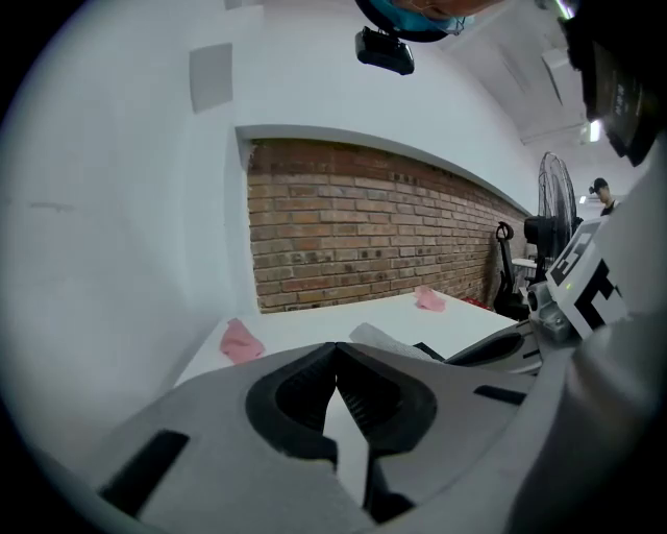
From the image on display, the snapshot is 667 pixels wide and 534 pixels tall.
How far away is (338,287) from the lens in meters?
0.735

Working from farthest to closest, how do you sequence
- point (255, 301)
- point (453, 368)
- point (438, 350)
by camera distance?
point (255, 301), point (438, 350), point (453, 368)

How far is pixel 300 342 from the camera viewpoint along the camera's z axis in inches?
12.75

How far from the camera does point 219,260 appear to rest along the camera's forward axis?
401 millimetres

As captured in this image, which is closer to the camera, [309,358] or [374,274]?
[309,358]

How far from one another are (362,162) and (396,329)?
0.748 m

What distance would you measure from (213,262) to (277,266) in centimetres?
27.5

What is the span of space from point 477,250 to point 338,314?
1375 millimetres

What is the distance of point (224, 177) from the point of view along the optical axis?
14.90 inches

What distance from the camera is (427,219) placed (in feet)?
2.776

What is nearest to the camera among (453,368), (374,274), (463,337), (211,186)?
(453,368)

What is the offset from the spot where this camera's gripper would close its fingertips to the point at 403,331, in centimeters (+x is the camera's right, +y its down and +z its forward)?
(15.8, 10.1, 23.8)

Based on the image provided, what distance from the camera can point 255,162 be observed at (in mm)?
557

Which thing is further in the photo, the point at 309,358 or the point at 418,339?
the point at 418,339

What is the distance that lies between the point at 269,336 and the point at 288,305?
1.116ft

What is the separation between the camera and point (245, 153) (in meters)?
0.521

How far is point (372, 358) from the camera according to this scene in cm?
8.2

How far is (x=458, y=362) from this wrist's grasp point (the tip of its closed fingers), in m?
0.123

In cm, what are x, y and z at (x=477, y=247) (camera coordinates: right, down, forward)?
(120.8, -16.6, 105.9)

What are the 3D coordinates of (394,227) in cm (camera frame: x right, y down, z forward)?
(31.2, -20.7, 78.5)

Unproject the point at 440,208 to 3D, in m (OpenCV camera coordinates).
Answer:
(0.678, -0.382, 0.870)

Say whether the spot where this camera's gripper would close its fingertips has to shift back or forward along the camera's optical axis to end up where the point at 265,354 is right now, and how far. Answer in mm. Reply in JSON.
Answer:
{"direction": "forward", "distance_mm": 171}

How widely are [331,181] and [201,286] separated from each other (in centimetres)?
64.9

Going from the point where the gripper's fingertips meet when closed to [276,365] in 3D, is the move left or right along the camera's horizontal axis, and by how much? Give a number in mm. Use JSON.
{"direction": "left", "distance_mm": 39}

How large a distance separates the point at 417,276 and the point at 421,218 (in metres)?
0.346

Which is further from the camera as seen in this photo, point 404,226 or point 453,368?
point 404,226

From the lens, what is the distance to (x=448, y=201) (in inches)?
34.97
